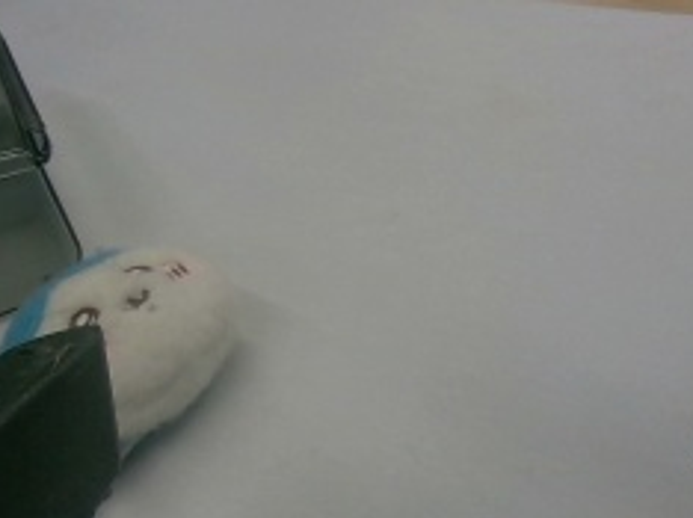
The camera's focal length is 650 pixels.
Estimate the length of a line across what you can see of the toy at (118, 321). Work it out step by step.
True size ≈ 5.1 cm
Edge pixels: (60, 273), (204, 393)
Size in the image = √((204 - 60)² + (393 - 273)²) = 187 px
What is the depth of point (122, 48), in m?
0.41
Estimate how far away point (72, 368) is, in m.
0.08
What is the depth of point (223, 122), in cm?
30.8
